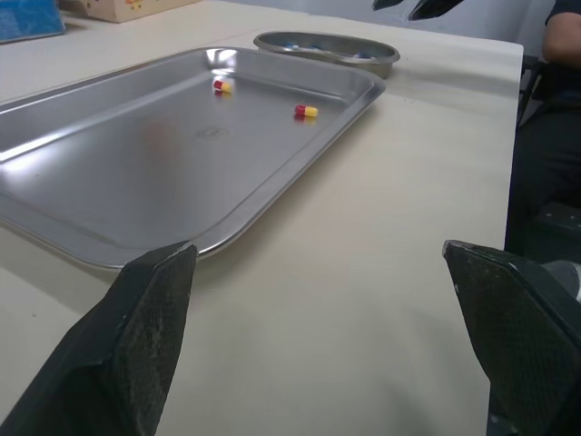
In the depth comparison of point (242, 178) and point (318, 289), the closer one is point (318, 289).
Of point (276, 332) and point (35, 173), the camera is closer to point (276, 332).
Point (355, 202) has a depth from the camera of 0.22 metres.
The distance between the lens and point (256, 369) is 0.13 metres.
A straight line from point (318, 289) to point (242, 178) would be 0.10 metres long.
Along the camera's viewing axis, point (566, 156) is 0.85 metres out.
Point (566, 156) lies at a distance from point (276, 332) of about 1.00 metres.
